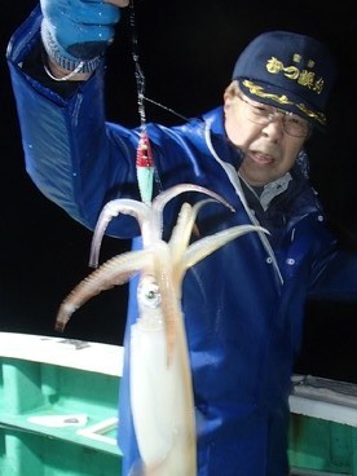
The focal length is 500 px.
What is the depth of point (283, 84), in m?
0.860
